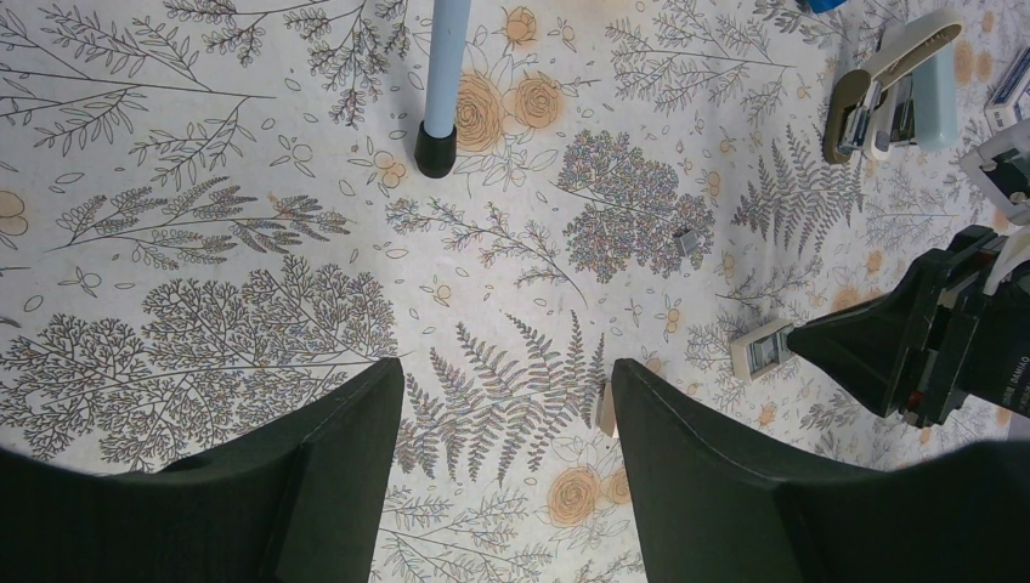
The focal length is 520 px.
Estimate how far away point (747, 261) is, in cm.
37.8
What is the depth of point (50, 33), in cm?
19.1
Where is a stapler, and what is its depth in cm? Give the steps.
Position in the image: (873, 118)
Edge pixels: (837, 83), (955, 89)
Size in pixels = sqrt((955 - 837)^2 + (89 - 83)^2) = 118 px
Physical size ≈ 8.3 cm
Distance = focal length * physical size / size in pixels = 520 * 8.3 / 118 = 36.6 cm
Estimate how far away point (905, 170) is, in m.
0.458
